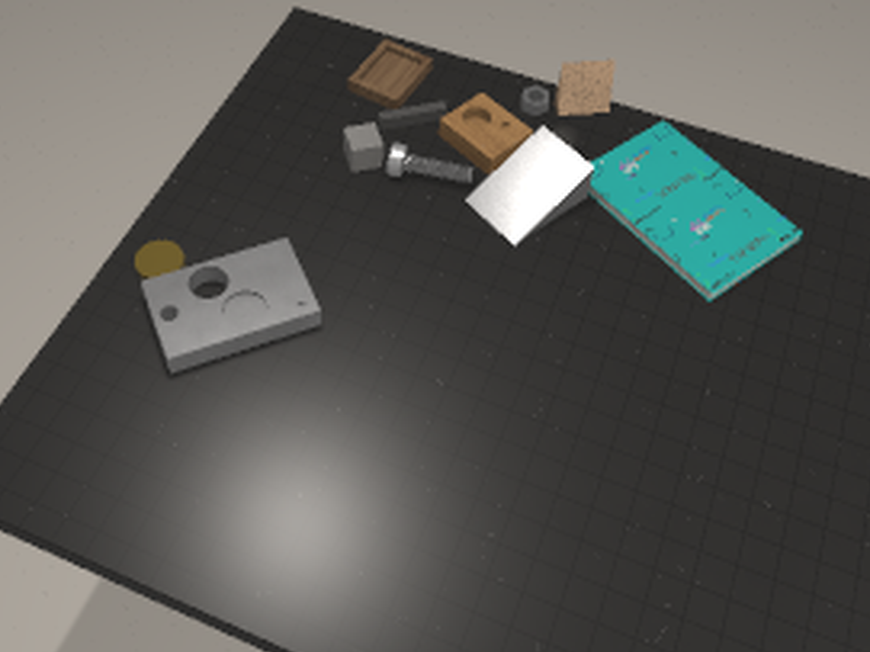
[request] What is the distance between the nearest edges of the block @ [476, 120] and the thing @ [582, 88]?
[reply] 6.5 centimeters
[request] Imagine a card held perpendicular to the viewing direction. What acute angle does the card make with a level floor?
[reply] 34°
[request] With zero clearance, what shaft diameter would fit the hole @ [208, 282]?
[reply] 4.2 centimeters
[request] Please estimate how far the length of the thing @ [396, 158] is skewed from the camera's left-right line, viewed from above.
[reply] 13°
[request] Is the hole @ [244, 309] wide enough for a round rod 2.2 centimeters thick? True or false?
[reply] true
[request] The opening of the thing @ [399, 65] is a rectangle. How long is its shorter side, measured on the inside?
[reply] 5.2 centimeters
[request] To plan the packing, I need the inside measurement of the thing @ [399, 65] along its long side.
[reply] 7.2 centimeters
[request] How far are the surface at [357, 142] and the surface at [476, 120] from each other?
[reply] 16.0 centimeters
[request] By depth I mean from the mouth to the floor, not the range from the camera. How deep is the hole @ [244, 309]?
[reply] 0.5 centimeters
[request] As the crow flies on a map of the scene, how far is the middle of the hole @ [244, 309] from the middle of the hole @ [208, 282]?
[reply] 5.3 centimeters
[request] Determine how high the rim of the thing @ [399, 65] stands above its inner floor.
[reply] 0.9 centimeters
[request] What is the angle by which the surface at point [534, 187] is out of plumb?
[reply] 66°
